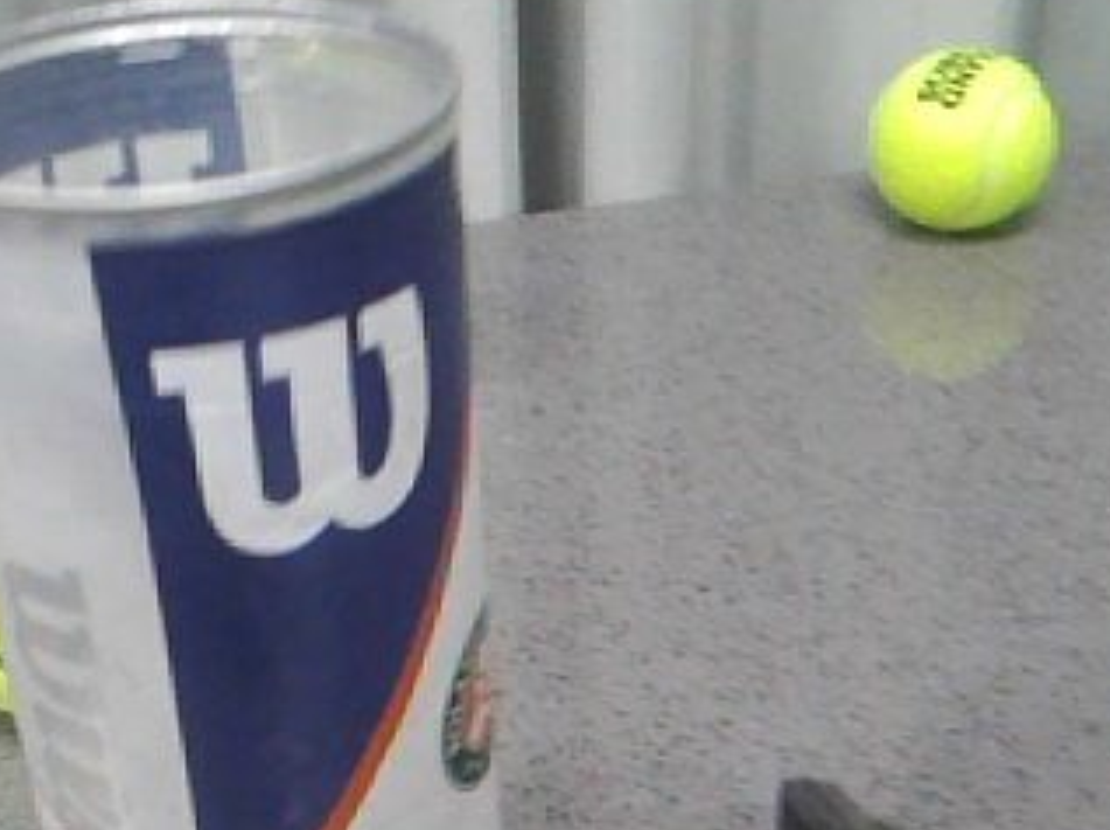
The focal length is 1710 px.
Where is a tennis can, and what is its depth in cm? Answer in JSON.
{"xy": [180, 236], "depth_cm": 19.1}
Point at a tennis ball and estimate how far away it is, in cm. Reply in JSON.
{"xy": [968, 131], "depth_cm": 62.1}
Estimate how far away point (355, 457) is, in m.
0.213
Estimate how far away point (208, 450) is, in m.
0.206
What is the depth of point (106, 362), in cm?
19.9
